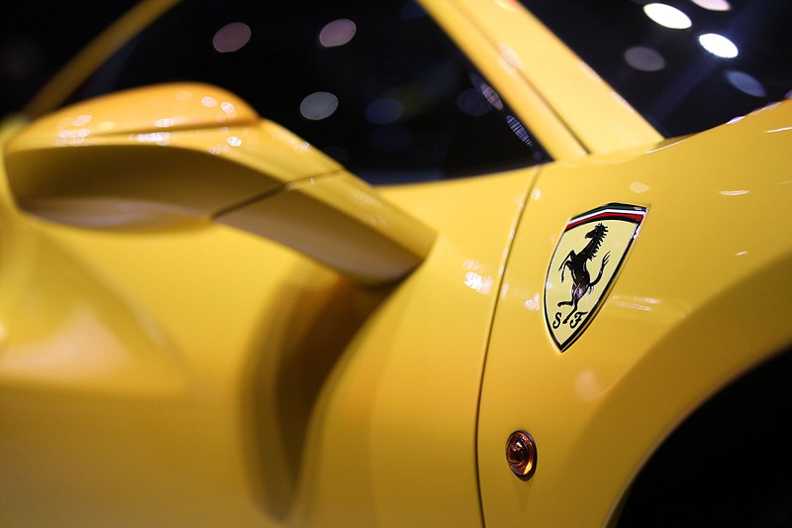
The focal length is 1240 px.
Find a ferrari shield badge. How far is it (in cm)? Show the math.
Pixel: (586, 266)
Opposite edges: (552, 338), (620, 203)
Size in the image = √((620 - 552)² + (338 - 203)²) = 151 px
True size ≈ 15.5 cm
Depth = focal length · true size / size in the image = 1240 · 15.5 / 151 = 127.3 cm
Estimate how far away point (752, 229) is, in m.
1.154
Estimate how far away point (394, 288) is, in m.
1.506
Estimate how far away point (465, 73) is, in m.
1.706
